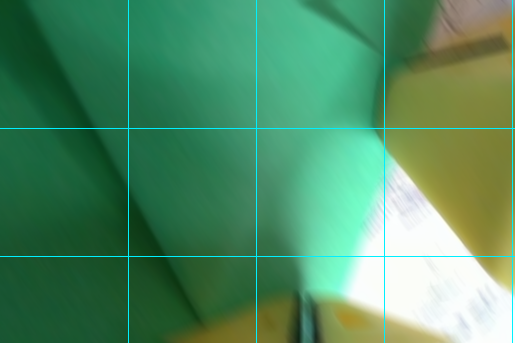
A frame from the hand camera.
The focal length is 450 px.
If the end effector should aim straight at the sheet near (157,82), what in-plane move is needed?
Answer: Slide 0.7 inches to the left and 2.2 inches up.
